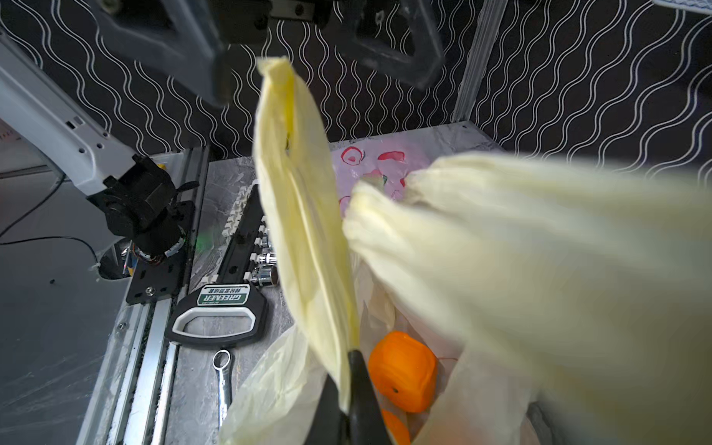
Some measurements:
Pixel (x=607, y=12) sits 449 mm from the camera.
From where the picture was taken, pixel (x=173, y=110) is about 565 mm away.
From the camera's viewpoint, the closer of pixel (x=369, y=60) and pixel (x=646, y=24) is pixel (x=369, y=60).
